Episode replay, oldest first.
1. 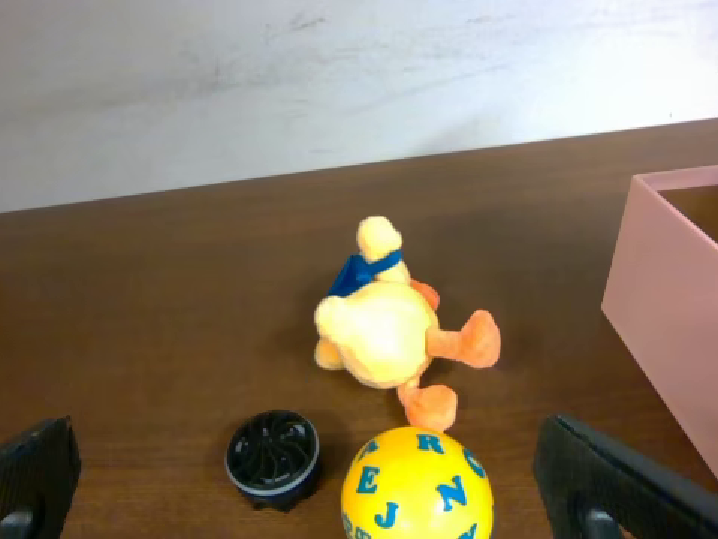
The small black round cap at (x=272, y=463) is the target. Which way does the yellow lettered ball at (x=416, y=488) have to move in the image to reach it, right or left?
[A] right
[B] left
B
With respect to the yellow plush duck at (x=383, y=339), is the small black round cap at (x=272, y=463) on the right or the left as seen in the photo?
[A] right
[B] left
B
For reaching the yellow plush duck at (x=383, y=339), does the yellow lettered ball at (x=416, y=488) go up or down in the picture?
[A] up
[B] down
A
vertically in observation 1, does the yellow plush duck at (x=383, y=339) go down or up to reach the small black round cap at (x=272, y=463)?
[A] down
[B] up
A
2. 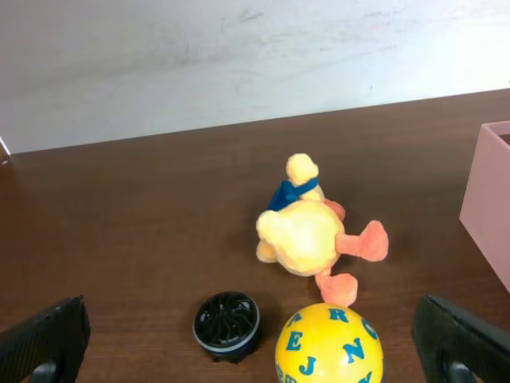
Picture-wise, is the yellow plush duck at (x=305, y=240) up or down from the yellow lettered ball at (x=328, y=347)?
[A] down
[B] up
B
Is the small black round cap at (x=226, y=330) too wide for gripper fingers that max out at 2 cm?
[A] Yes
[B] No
A
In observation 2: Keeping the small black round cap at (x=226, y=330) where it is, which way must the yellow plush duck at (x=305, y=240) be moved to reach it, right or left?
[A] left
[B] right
A
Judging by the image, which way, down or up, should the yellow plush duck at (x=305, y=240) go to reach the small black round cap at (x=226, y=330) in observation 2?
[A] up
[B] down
B
